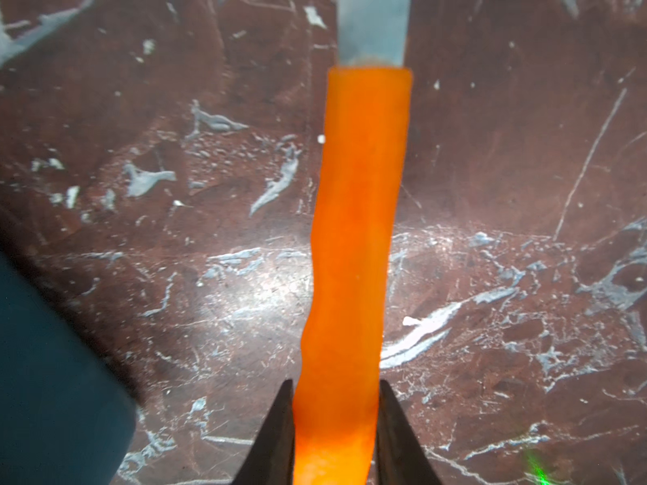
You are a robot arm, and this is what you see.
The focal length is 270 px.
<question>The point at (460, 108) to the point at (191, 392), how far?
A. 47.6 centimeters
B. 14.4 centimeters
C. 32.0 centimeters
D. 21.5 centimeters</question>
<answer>D. 21.5 centimeters</answer>
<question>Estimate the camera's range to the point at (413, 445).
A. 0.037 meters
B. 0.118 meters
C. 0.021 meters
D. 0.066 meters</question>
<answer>D. 0.066 meters</answer>
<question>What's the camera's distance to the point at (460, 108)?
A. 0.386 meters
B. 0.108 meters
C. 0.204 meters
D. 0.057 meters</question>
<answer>B. 0.108 meters</answer>
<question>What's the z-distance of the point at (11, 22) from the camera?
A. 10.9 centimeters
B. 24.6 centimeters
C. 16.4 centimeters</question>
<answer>A. 10.9 centimeters</answer>
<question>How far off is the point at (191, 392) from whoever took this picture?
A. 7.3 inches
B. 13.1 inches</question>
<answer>A. 7.3 inches</answer>
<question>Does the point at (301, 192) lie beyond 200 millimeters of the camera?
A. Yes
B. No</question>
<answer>B. No</answer>
